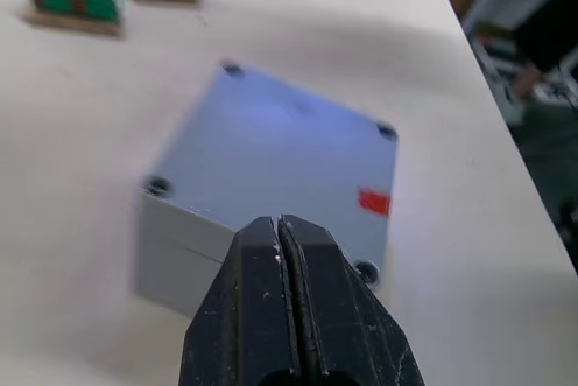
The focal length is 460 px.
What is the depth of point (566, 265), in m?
0.233
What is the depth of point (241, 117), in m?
0.160
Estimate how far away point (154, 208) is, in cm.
13.1
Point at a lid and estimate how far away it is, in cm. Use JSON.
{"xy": [284, 148], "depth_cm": 15.4}
